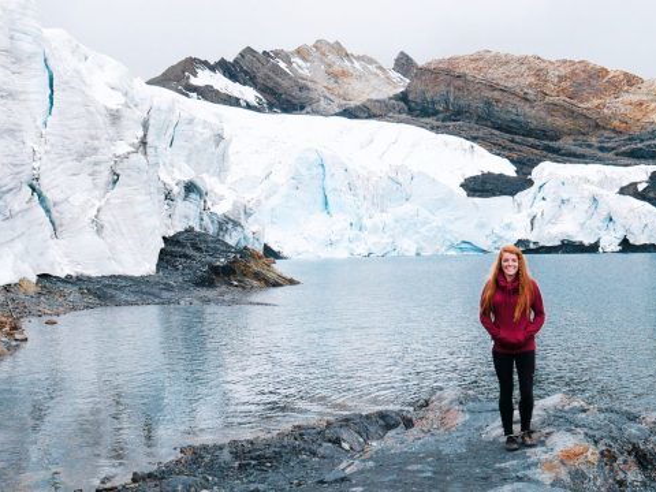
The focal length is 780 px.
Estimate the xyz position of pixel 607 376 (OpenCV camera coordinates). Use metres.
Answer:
(6.78, 3.17, 18.96)

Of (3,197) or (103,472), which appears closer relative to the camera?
(103,472)

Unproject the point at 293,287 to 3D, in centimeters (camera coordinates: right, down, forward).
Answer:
(-221, 264, 4940)

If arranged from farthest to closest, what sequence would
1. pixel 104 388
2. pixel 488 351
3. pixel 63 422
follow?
pixel 488 351 > pixel 104 388 > pixel 63 422

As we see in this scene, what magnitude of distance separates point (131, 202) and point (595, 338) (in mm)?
25193

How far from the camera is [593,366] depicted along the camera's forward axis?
796 inches

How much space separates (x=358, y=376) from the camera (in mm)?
19081

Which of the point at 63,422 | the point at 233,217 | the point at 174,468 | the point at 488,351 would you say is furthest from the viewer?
the point at 233,217

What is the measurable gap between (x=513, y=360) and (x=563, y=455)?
41.1 inches

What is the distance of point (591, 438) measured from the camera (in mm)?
7838

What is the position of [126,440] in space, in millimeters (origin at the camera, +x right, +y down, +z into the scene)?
(-3278, 3166, 12668)

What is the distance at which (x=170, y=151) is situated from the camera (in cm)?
5549

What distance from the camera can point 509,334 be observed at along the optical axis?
769cm

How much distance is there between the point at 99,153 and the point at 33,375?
75.7 feet

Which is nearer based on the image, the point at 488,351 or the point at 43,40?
the point at 488,351

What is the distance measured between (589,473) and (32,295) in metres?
28.2

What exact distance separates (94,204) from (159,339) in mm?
15732

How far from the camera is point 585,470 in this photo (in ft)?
24.1

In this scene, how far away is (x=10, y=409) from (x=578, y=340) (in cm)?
1738

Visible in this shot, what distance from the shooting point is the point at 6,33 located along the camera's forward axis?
34419mm

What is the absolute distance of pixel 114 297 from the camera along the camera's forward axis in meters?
35.6

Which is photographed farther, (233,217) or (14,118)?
(233,217)

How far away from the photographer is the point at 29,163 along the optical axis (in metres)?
33.8
